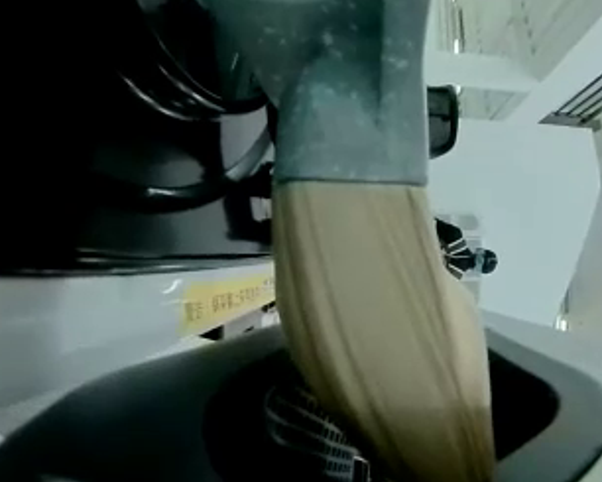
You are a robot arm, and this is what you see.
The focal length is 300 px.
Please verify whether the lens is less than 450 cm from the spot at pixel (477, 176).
Yes
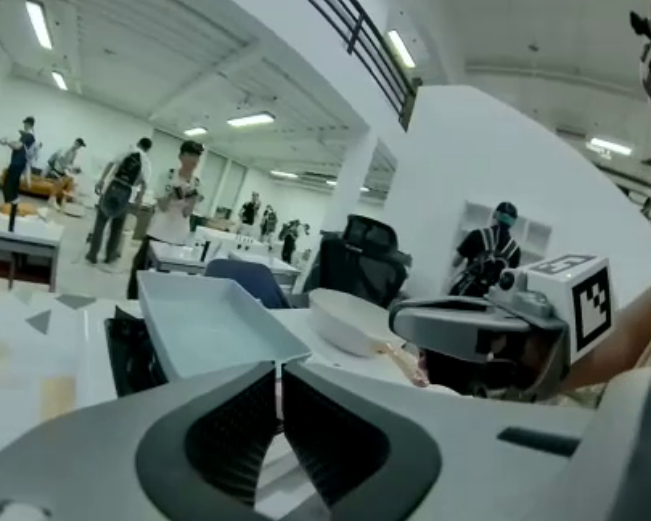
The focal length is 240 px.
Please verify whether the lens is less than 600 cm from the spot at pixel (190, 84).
Yes
